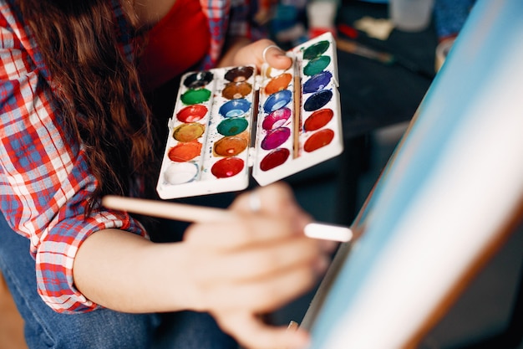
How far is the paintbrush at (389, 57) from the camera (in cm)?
87.7
